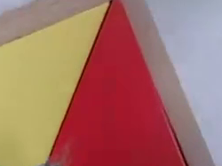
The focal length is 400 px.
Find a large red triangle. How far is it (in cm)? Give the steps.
Location: (122, 120)
Endpoints: (67, 159), (168, 118)
Size in pixels = √((168 - 67)² + (159 - 118)²) = 109 px
Actual size ≈ 4.0 cm
Depth = focal length · actual size / size in pixels = 400 · 4.0 / 109 = 14.7 cm
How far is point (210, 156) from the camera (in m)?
0.15
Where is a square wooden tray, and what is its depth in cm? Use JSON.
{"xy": [149, 16], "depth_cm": 14.8}
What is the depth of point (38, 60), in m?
0.14
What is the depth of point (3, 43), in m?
0.14
